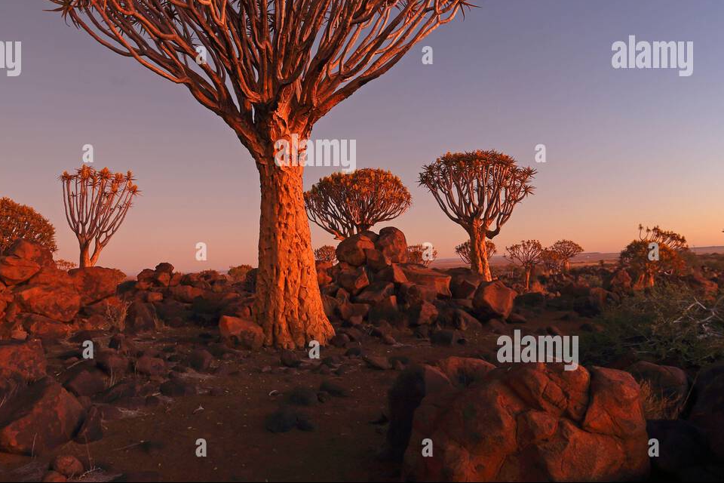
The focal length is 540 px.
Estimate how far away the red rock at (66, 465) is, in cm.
521.5
